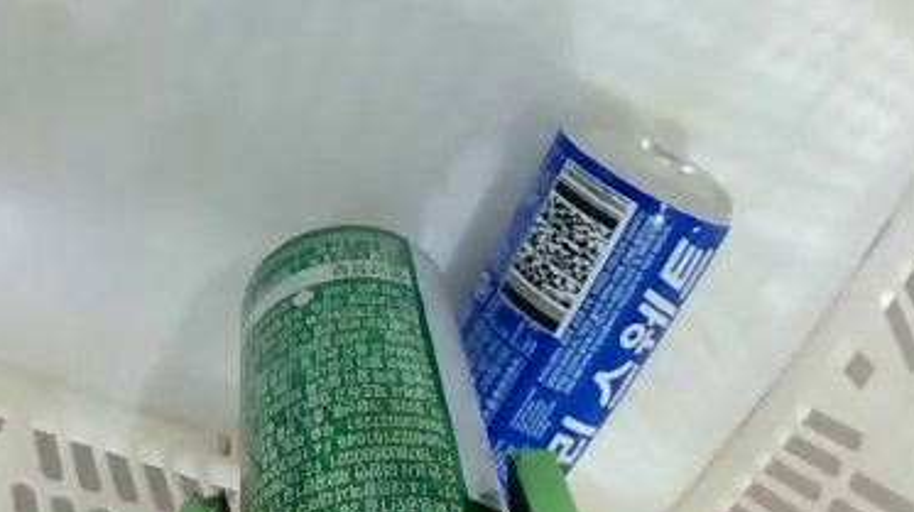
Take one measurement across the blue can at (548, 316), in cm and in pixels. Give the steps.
Actual span ≈ 4.9 cm
Opposite edges: (482, 282), (642, 366)
Span in pixels = sqrt((642 - 482)^2 + (366 - 282)^2) = 181 px
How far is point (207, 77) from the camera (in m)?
0.229
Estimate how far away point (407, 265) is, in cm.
18.8
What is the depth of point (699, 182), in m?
0.223
